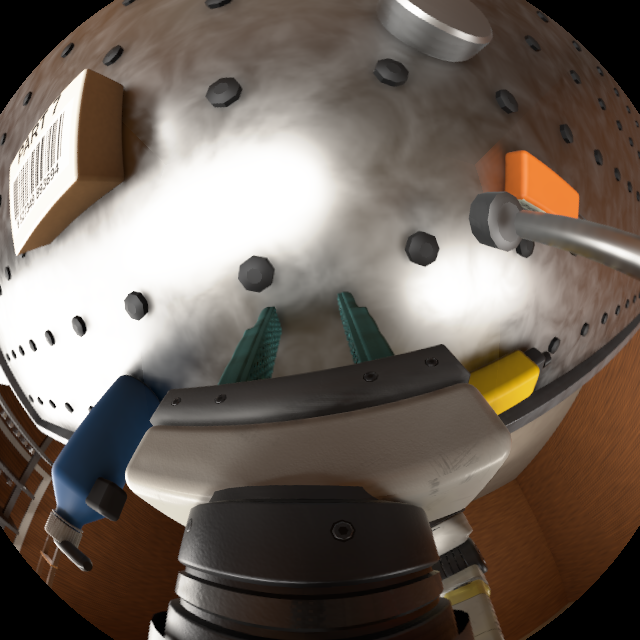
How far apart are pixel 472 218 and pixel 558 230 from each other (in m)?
0.057

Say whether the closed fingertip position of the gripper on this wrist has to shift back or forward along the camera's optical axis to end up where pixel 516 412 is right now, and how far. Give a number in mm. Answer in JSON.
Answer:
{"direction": "forward", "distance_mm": 62}

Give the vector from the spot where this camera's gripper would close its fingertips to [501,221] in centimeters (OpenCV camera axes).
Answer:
(11.0, -4.9, -9.5)

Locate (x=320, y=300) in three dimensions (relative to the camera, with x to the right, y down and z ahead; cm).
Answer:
(0.0, -1.5, 18.2)

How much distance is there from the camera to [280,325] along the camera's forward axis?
0.621 ft

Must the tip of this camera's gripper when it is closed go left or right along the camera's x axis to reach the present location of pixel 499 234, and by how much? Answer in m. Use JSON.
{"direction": "right", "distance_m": 0.109}

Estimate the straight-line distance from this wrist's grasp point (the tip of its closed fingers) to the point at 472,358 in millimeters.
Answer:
191

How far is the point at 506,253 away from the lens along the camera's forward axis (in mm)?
166

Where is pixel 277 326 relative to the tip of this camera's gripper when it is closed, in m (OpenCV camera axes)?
(-0.024, 0.011, -0.007)

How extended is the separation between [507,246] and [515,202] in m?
0.028

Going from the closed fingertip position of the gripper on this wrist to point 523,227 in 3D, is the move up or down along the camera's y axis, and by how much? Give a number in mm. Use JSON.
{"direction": "up", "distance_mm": 41}

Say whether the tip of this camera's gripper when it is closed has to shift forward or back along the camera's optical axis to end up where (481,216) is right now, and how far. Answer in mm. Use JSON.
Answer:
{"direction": "back", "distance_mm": 88}

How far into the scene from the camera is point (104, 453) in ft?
0.390

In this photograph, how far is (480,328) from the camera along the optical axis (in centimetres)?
20.1

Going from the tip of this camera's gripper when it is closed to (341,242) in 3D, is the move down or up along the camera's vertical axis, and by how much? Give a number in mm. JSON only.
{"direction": "up", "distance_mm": 52}

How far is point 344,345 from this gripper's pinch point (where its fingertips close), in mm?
44

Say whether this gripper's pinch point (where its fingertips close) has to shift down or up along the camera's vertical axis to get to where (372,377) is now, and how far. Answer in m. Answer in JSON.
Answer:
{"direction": "down", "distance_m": 0.023}

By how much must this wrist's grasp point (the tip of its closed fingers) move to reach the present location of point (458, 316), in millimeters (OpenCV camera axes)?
(143, 2, 8)

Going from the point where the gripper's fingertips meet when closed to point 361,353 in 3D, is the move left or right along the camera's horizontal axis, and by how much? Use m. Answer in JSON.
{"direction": "right", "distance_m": 0.028}

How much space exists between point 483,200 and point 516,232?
27mm
